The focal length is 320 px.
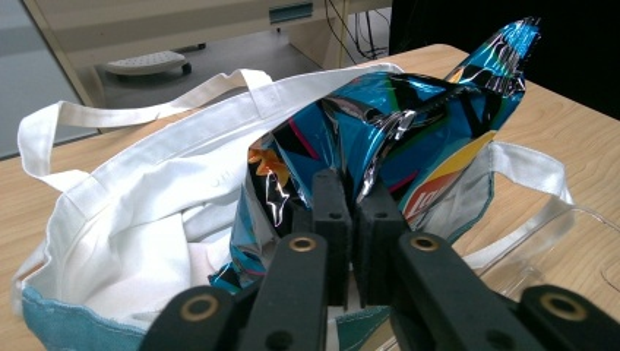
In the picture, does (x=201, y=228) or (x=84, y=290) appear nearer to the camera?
(x=84, y=290)

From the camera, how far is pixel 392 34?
1.421 m

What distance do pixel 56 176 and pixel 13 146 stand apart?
1.276 metres

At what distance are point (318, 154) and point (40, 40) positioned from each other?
4.180ft

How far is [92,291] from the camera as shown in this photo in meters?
0.203

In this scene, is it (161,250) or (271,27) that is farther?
(271,27)

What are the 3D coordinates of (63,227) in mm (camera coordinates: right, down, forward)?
(-156, 33, 199)

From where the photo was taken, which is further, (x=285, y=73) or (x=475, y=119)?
(x=285, y=73)

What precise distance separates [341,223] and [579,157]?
1.367ft

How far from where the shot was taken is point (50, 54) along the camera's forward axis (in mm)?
1025

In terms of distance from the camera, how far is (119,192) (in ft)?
0.812

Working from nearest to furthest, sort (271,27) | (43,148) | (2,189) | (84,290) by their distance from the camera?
(84,290)
(43,148)
(2,189)
(271,27)

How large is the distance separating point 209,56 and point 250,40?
32.0cm

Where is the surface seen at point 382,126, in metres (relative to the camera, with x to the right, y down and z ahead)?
(0.023, -0.016, 0.101)

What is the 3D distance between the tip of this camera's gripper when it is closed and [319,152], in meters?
0.026

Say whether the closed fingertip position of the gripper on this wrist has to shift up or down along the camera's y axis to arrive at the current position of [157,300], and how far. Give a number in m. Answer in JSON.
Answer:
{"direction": "down", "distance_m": 0.076}

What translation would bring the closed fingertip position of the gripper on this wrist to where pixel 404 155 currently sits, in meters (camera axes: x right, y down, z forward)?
(0.022, -0.014, -0.005)

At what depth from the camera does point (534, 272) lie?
25.9 cm

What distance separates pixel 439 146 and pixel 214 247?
21.3 cm

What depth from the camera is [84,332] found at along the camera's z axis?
0.418 feet

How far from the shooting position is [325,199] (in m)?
0.091

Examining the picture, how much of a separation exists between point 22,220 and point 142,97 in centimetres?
139.4

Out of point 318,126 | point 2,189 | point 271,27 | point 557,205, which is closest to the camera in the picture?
point 318,126

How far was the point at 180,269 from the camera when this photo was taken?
23.8cm

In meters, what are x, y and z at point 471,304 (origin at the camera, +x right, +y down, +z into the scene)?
(0.027, 0.022, 0.053)

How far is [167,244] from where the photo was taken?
10.00 inches

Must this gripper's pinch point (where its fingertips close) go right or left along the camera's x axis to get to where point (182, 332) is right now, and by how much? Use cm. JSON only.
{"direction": "left", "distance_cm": 3.0}
